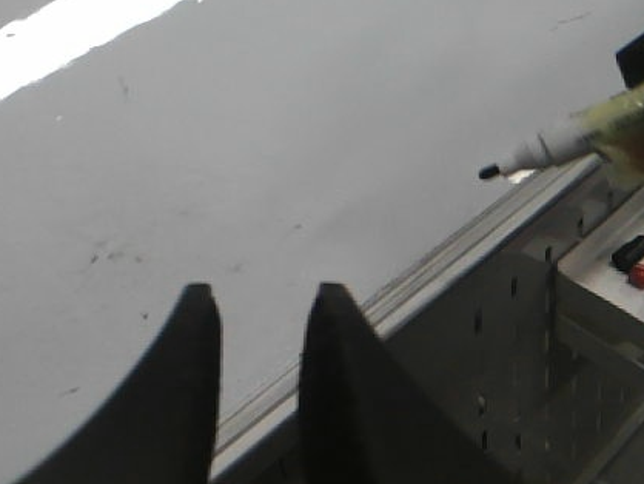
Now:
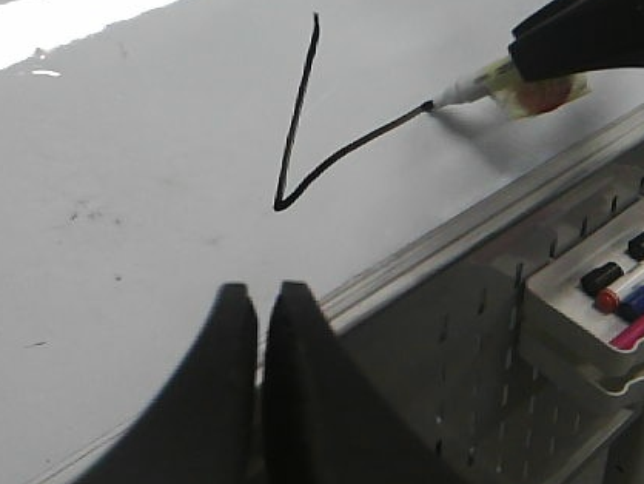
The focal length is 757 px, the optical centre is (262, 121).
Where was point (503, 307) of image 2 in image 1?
[535, 292]
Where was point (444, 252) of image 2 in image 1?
[471, 252]
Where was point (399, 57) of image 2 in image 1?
[406, 57]
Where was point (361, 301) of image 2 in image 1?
[392, 312]
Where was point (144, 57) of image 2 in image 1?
[147, 88]
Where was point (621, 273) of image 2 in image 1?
out of view
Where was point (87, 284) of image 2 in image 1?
[113, 326]
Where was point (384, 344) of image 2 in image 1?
[419, 345]
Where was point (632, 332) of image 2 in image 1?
out of view
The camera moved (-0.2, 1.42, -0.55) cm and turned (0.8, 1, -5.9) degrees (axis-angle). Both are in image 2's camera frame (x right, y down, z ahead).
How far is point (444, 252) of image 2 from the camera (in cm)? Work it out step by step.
In image 1: (471, 252)
Lens distortion: small
Corrected for the turn = (471, 252) rotated by (-0.8, -1, 5.9) degrees = (442, 282)
Shift in y = 282 - 252 = 30 px
Pixels from centre = 282 - 121 = 161 px
Depth = (focal length * move down - pixels from centre * move ahead) / shift = (757 * 1.42 - 161 * (-0.55)) / 30 = (1074.94 - (-88.55)) / 30 = 1163.49 / 30 = 38.8 cm
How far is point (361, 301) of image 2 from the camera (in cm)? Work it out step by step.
In image 1: (392, 312)
Lens distortion: small
Corrected for the turn = (392, 312) rotated by (-0.8, -1, 5.9) degrees = (358, 334)
Shift in y = 334 - 301 = 33 px
Pixels from centre = 334 - 121 = 213 px
Depth = (focal length * move down - pixels from centre * move ahead) / shift = (757 * 1.42 - 213 * (-0.55)) / 33 = (1074.94 - (-117.15)) / 33 = 1192.09 / 33 = 36.1 cm
